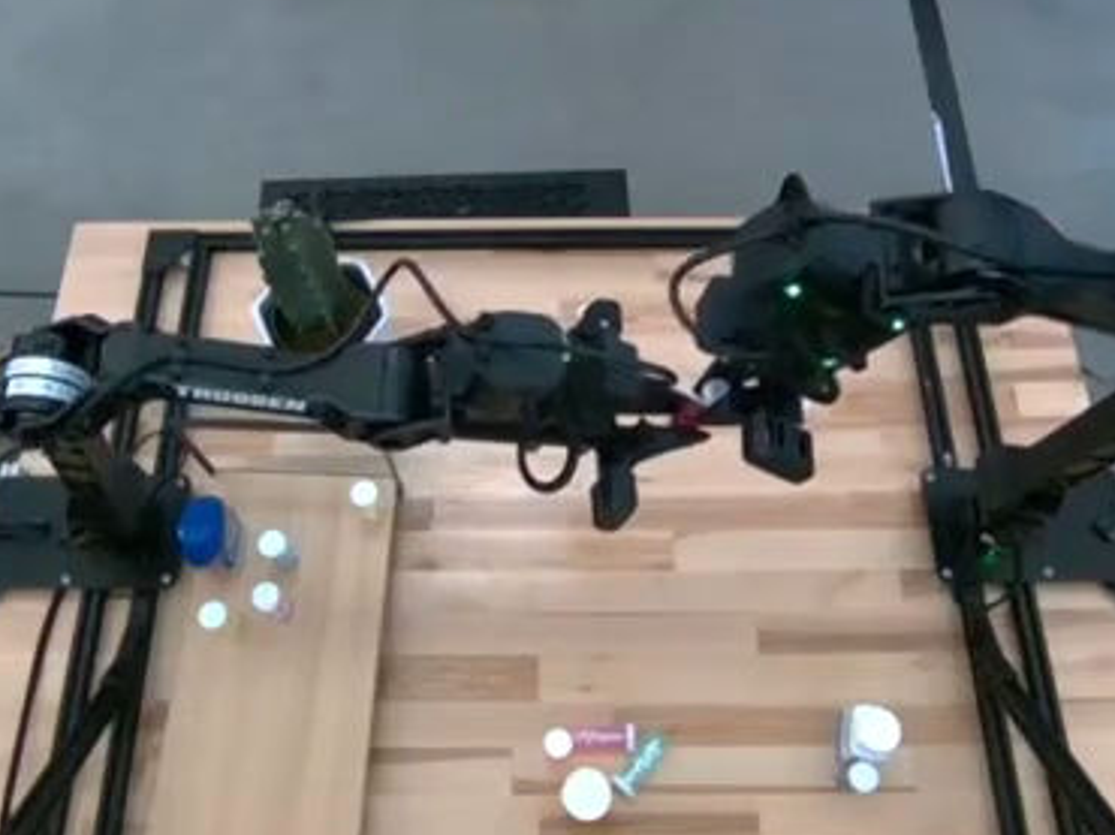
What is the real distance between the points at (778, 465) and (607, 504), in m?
0.13
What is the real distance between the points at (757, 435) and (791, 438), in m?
0.03
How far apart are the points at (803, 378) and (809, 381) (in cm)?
0.7
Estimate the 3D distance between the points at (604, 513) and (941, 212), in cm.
31.1
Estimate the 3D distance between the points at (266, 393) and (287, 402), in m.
0.02
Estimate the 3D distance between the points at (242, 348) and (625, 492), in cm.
29.4
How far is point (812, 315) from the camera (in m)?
0.65
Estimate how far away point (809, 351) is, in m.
0.66
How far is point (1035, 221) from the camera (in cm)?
57.5
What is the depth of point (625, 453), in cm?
73.6
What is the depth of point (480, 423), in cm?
72.1
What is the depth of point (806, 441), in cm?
66.3
